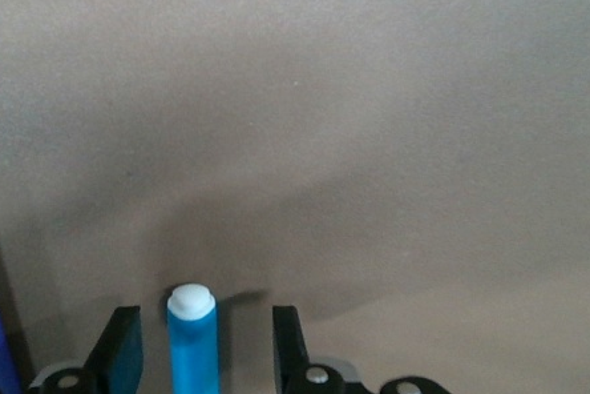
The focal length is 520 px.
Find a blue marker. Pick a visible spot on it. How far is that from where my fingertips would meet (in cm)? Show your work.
Where the fingertips would meet: pixel (205, 333), depth ≈ 16.4 cm
Blue marker: pixel (194, 370), depth ≈ 16.6 cm
Ahead = object depth − fingertip depth = 16.6 − 16.4 = 0.2 cm
Right of the fingertips ≈ -0.4 cm
Down from the fingertips ≈ 1.3 cm
Straight-line distance = √(ahead² + right² + down²) = √(0.2² + (-0.4)² + 1.3²) = 1.4 cm
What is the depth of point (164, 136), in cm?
15.8
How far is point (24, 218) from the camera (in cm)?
16.4
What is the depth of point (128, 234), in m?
0.166
